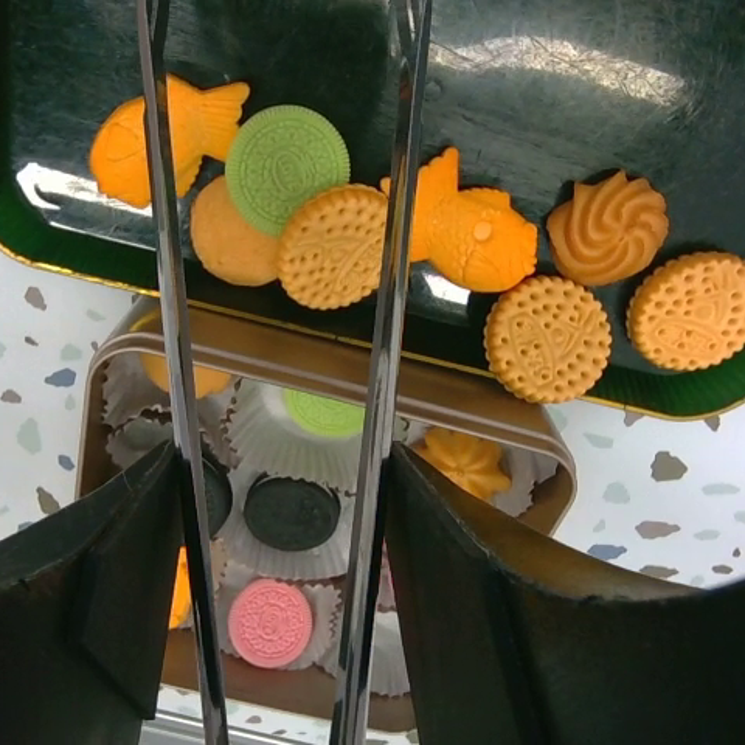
Operator: right or left: where does the pink cookie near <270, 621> have to go to get to the dark green tray near <553, 92>?
Robot: right
Operator: With the camera as the reference point, is the pink cookie farther or closer than the dark green tray near <553, 92>?
Robot: farther
